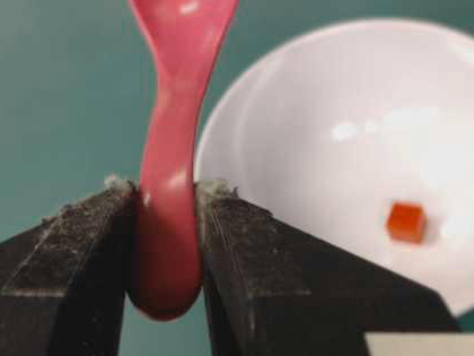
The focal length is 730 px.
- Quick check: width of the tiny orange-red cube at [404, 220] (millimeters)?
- about 18 mm
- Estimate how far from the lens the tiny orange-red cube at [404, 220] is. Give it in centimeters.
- about 35 cm
